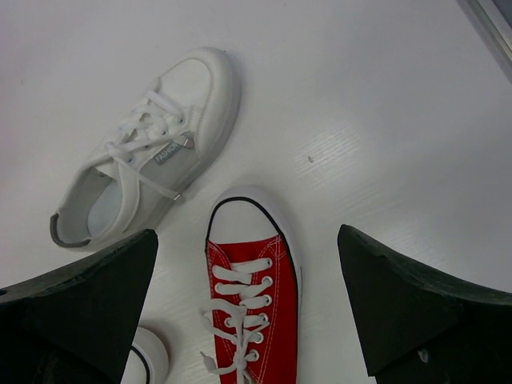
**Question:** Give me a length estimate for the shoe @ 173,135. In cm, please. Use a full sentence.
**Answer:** The longest measurement of the shoe @ 173,135 is around 22.0 centimetres.

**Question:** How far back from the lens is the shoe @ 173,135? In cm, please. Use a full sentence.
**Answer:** The shoe @ 173,135 lies at roughly 29.0 centimetres from the camera.

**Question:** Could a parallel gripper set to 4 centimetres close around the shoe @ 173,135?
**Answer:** no

